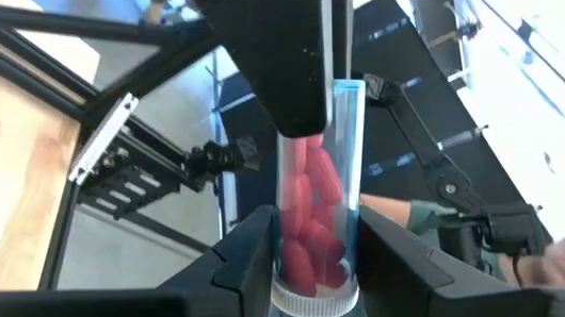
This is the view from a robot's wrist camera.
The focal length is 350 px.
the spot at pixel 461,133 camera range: 86.2in
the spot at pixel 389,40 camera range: 106.1in
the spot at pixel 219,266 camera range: 2.6in
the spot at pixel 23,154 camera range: 17.5in
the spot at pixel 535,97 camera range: 127.3in
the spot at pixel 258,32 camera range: 3.1in
